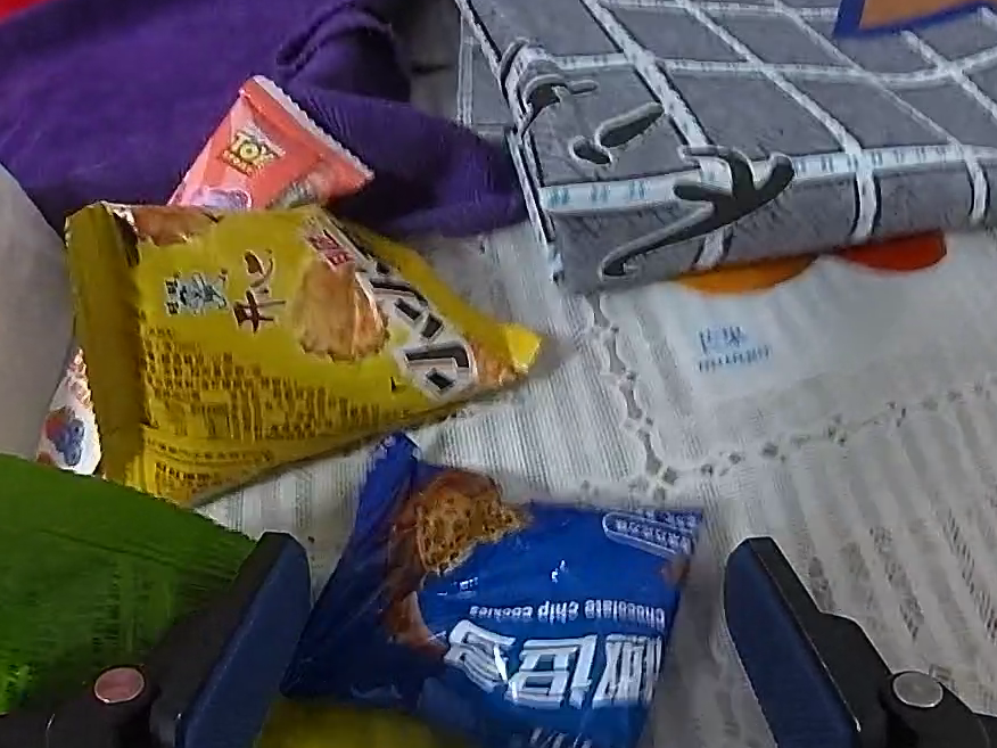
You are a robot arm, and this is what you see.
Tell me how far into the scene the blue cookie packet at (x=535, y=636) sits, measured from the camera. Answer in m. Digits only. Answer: 0.10
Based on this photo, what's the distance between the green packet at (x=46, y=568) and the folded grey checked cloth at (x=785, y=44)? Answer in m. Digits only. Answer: 0.21
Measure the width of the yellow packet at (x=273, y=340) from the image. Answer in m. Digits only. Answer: 0.05
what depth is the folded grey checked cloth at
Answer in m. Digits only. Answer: 0.18
